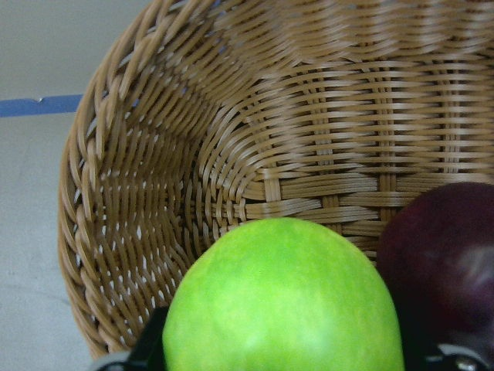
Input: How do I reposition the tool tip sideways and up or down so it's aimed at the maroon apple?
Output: right: 6.1 cm, up: 3.6 cm
